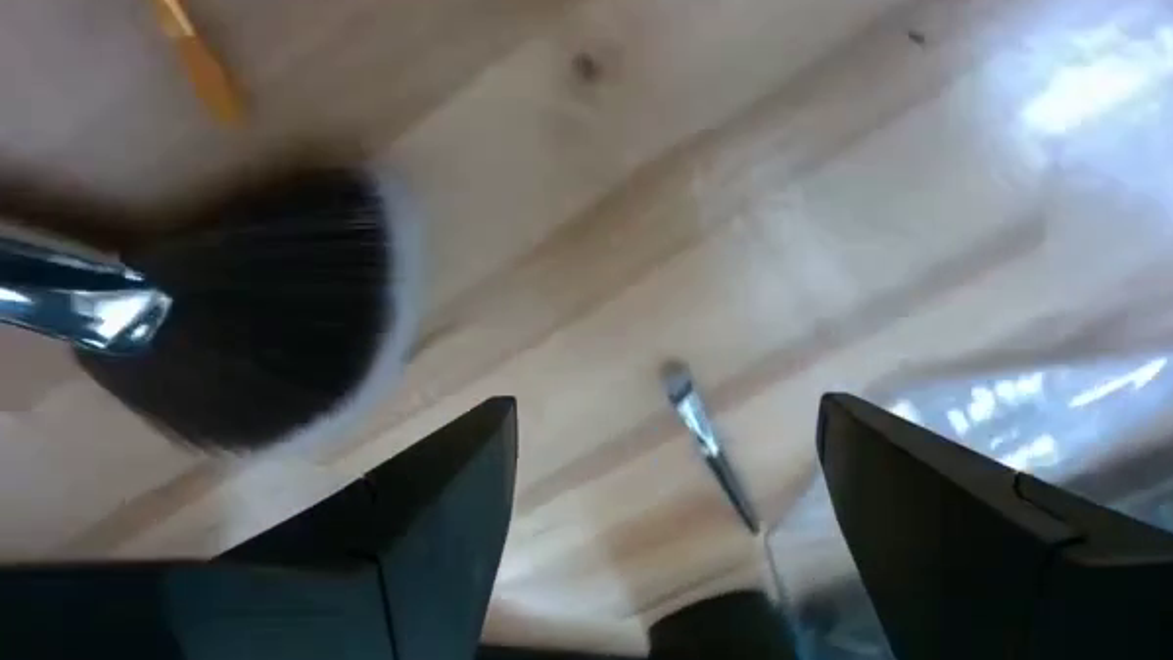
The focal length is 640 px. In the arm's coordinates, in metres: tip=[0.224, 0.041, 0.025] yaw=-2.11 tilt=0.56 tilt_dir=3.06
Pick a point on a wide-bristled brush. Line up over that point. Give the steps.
Wide-bristled brush: at (257, 335)
Spot straight below the gripper: (624, 276)
Offset right in the image ≈ -0.065 m
Offset up in the image ≈ 0.013 m (as if seen from straight overhead; perspective puts the point's pixel below the landing spot)
Image right, in the arm's axes = (cos(yaw), sin(yaw)) = (cos(-2.11), sin(-2.11)) = (-0.513, -0.858)
Image up, in the arm's axes = (-sin(yaw), cos(yaw)) = (0.858, -0.513)
Move = offset right * image right + offset up * image up = -0.065 * (-0.513, -0.858) + 0.013 * (0.858, -0.513) = (0.044, 0.049) m
Goal = tip + move = (0.224, 0.041) + (0.044, 0.049) = (0.268, 0.090) m
Length of the move = sqrt(0.044^2 + 0.049^2) = 0.066 m
Already lined up (within 0.02 m)? 0.066 >= 0.02, so no
